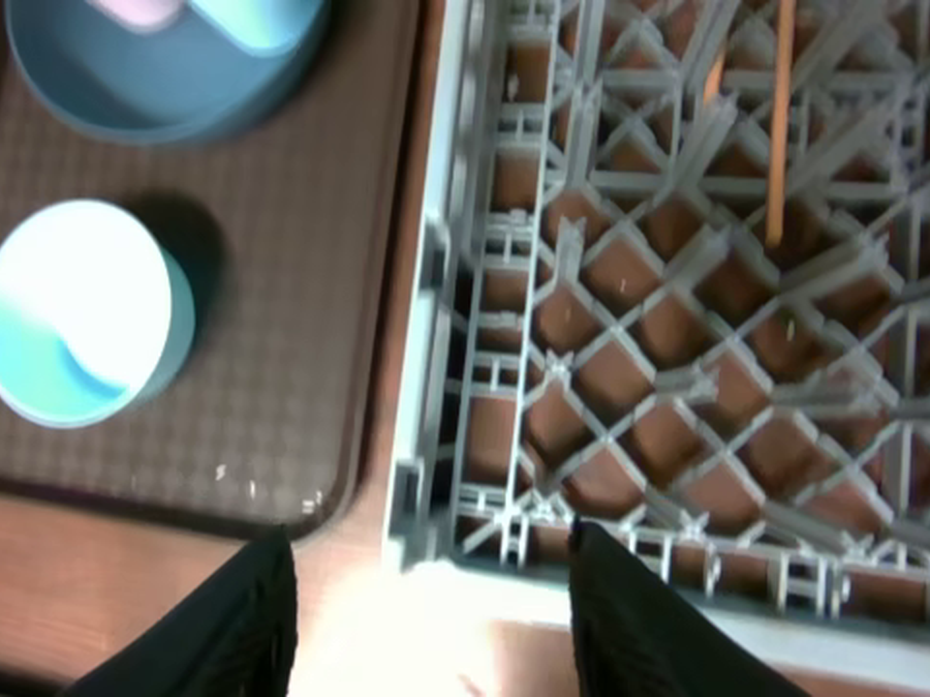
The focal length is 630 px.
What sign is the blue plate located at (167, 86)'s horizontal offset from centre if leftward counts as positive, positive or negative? positive
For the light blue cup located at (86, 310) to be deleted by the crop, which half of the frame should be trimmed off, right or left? left
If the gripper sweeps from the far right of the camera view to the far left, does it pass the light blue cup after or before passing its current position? after
